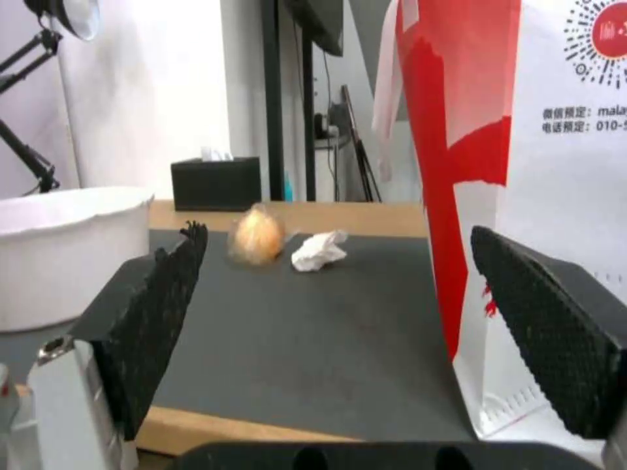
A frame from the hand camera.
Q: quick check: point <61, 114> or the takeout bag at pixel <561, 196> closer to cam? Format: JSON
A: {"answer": "takeout bag at pixel <561, 196>"}
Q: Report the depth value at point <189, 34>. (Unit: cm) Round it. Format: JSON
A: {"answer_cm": 86}
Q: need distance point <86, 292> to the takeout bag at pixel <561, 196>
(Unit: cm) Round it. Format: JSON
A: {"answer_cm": 46}
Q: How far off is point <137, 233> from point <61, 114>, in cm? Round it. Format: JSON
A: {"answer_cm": 80}
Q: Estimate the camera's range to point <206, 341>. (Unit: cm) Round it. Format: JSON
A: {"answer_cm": 33}
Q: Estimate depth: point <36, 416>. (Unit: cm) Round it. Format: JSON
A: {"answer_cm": 6}
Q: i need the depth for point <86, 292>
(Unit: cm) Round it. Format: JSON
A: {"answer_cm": 37}
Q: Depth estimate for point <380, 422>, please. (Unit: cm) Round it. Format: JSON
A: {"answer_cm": 23}
